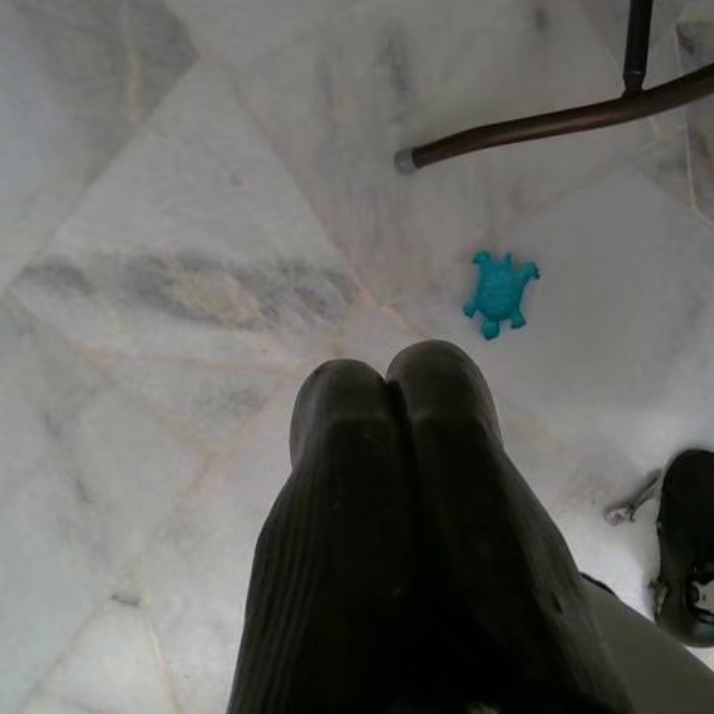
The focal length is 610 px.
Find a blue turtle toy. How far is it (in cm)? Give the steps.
Position in the image: (502, 290)
Opposite edges: (485, 338), (510, 255)
Apparent size = sqrt((510 - 485)**2 + (338 - 255)**2) = 87 px
True size ~ 9.2 cm
Distance from the camera = focal length * true size / apparent size = 610 * 9.2 / 87 = 64.5 cm
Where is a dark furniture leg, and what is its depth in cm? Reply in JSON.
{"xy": [577, 110], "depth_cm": 52.5}
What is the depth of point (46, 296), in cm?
69.8
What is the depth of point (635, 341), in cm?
63.7
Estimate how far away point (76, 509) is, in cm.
67.9
